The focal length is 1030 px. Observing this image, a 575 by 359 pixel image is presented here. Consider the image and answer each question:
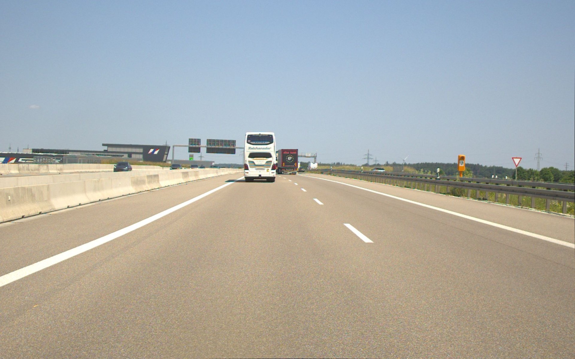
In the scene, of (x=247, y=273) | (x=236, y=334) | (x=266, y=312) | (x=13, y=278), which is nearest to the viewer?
(x=236, y=334)

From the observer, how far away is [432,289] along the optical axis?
12.4m

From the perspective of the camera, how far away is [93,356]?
814 cm

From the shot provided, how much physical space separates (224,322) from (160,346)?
1321 mm

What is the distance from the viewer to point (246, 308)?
10835mm

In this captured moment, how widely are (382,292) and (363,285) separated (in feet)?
2.54

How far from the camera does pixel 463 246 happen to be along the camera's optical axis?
62.6ft

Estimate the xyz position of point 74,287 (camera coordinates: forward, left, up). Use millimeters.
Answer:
(12428, 2561, -1344)

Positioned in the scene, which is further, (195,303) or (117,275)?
(117,275)

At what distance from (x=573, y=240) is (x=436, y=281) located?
8290mm

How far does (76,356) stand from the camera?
26.6 ft

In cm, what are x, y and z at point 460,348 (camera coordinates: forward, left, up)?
(850, -145, -142)

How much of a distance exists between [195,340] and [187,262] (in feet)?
22.5

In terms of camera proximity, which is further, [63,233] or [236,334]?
[63,233]

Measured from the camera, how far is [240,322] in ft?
32.5

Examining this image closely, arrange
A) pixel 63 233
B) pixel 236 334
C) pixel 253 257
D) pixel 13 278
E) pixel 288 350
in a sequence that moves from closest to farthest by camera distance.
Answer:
pixel 288 350
pixel 236 334
pixel 13 278
pixel 253 257
pixel 63 233

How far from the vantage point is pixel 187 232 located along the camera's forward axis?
22.3m

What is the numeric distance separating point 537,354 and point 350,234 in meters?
13.4

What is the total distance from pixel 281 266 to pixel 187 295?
345 centimetres

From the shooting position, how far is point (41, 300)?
36.8ft

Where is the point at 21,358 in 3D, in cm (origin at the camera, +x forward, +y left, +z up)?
(790, 203, -139)

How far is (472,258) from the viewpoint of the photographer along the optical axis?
1675 cm

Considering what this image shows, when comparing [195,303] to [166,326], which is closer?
[166,326]
